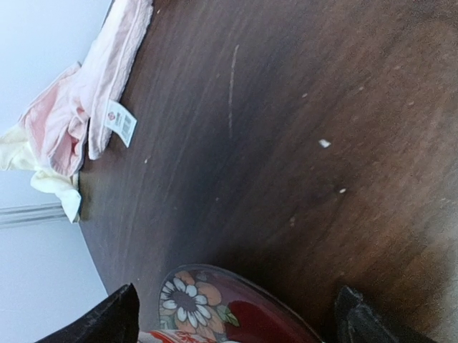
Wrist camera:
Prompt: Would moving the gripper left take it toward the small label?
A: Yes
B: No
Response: A

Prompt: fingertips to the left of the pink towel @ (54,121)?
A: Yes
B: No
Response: B

